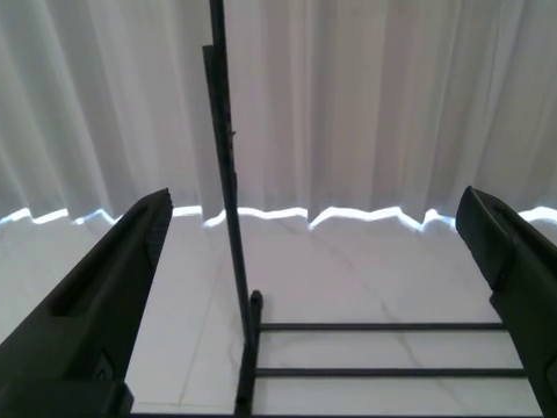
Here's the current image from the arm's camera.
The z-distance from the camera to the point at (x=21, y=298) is 1.20 m.
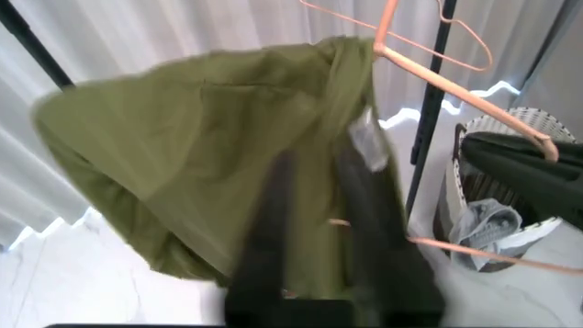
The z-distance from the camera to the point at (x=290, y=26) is 1.17 m.
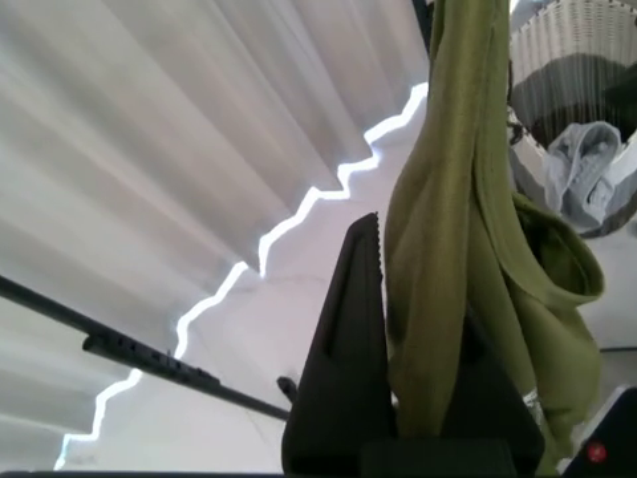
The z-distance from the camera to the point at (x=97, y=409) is 1.56 m.
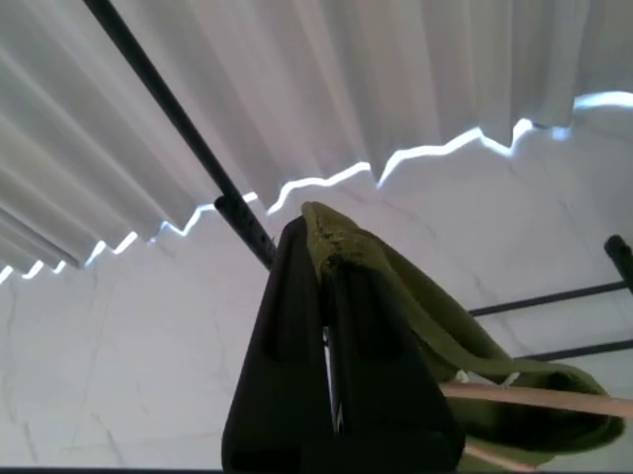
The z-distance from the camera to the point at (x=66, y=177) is 1.43 m.
